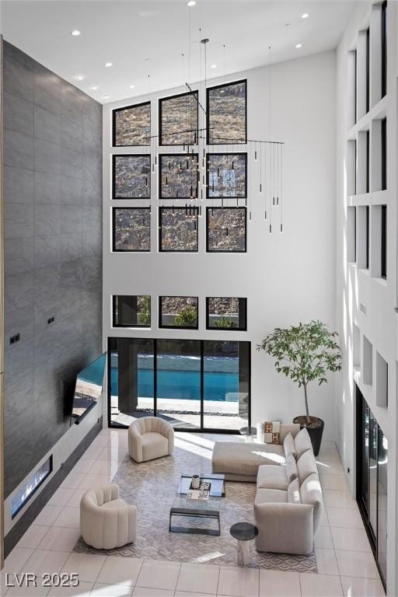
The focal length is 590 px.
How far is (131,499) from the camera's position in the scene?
389 inches

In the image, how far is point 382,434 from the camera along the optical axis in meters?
7.68

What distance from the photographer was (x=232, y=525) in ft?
26.9

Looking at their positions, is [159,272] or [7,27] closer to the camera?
[7,27]

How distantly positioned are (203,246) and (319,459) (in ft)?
16.2

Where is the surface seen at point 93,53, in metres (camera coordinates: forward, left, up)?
(9.05, 1.61, 3.75)

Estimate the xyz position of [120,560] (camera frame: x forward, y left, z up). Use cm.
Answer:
(804, 106, -356)

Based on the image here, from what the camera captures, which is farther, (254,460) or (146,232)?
(146,232)

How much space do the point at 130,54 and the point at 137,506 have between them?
7287 millimetres

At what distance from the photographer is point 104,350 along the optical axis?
13.1 m

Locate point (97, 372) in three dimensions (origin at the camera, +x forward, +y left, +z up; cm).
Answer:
(1166, 200, -146)

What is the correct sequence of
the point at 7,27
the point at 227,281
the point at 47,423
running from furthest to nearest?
the point at 227,281
the point at 47,423
the point at 7,27

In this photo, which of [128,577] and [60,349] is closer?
[128,577]

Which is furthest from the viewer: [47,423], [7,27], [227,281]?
[227,281]

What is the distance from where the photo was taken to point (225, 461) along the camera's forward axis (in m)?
10.5

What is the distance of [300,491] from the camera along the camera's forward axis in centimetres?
885

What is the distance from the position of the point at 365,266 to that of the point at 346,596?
4.69m

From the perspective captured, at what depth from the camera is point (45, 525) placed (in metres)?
8.97

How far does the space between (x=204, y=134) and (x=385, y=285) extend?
21.9 feet

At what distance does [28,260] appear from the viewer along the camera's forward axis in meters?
8.76

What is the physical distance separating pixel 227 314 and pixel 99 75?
17.9ft

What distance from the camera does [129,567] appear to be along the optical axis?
7.89 m

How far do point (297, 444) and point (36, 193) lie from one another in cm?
617
